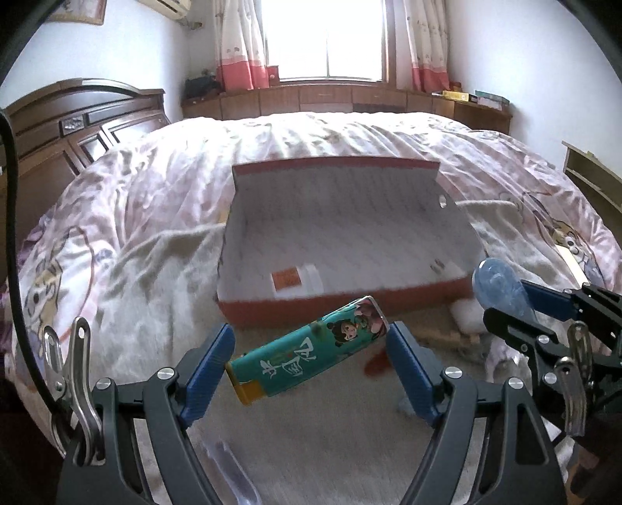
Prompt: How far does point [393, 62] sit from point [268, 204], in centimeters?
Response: roughly 296.7 cm

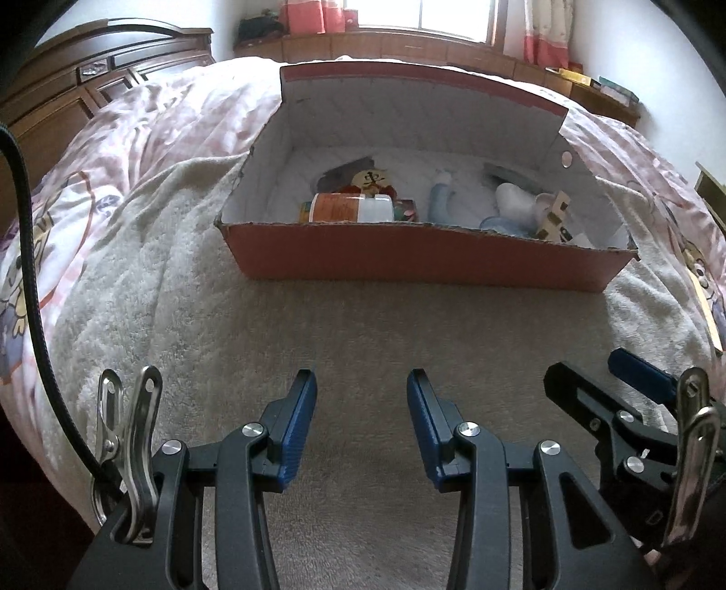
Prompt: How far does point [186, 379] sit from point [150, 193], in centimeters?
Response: roughly 22.4 cm

